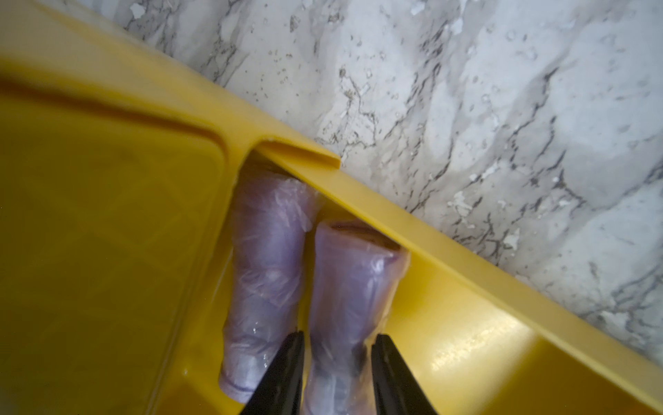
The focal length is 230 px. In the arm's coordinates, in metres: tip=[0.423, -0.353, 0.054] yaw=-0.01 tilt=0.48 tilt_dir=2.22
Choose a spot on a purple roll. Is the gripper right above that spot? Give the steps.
Purple roll: pixel (275, 206)
Where the gripper would land: (335, 343)
Gap right in the image ≈ -0.024 m
Gap up in the image ≈ 0.052 m
Image right, in the arm's axes = (cos(yaw), sin(yaw)) = (cos(-0.01), sin(-0.01)) = (1.000, -0.010)
Image up, in the arm's axes = (-sin(yaw), cos(yaw)) = (0.010, 1.000)
Move = gap right * image right + gap up * image up = -0.024 * (1.000, -0.010) + 0.052 * (0.010, 1.000) = (-0.023, 0.052) m
Target = tip + move = (0.423, -0.353) + (-0.023, 0.052) = (0.400, -0.301) m
Distance to move = sqrt((-0.023)^2 + 0.052^2) = 0.057 m
Lined up (within 0.02 m)? 0.057 >= 0.02, so no
